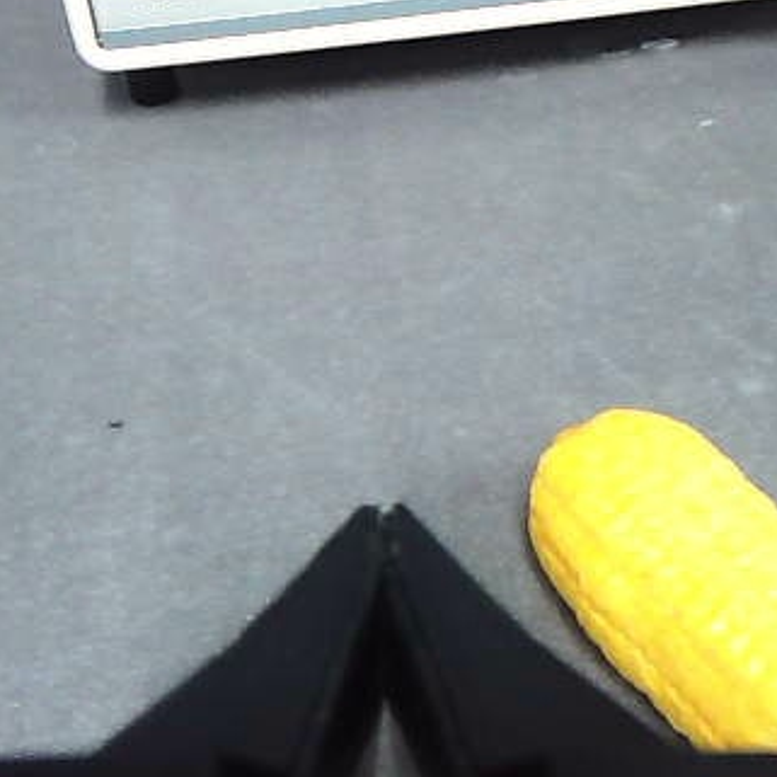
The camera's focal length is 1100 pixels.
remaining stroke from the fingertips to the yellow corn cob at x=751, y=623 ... 2.1 in
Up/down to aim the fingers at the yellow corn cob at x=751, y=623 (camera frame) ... down
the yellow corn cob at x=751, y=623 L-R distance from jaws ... right by 2.4 in
